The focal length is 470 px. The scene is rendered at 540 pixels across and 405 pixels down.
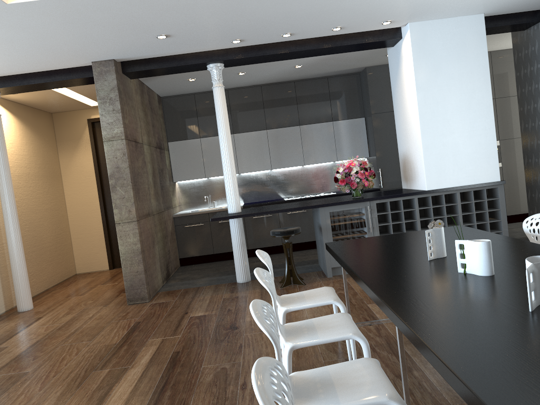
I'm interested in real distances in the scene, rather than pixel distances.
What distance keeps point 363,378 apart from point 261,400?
995mm

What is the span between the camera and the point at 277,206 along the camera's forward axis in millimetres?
6292

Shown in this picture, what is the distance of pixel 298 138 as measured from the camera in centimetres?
841

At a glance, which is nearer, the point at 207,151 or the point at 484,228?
the point at 484,228

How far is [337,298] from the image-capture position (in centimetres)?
330

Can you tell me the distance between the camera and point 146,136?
6.80 metres

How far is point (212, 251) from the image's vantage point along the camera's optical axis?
26.5 feet

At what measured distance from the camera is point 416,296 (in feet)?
7.10

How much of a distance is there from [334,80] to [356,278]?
6.23m

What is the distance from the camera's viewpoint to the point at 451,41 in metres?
5.72

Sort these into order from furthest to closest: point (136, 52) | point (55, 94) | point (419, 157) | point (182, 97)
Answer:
point (182, 97), point (55, 94), point (419, 157), point (136, 52)

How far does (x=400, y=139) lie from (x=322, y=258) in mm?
2030

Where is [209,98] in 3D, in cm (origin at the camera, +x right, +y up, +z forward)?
(-108, 186, 834)

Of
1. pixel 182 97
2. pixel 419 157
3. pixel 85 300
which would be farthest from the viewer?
pixel 182 97

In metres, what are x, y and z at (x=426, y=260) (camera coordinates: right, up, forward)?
(0.96, -0.36, 2.87)

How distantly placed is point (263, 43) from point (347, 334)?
422cm

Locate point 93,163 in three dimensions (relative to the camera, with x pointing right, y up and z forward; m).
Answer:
(-3.24, 0.72, 8.58)

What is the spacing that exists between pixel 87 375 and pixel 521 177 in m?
7.53

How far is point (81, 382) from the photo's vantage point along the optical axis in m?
3.54

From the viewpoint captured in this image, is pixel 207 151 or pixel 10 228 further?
pixel 207 151

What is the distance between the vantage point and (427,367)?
120 inches

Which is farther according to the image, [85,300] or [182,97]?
[182,97]

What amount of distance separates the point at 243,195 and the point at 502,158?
15.1 feet
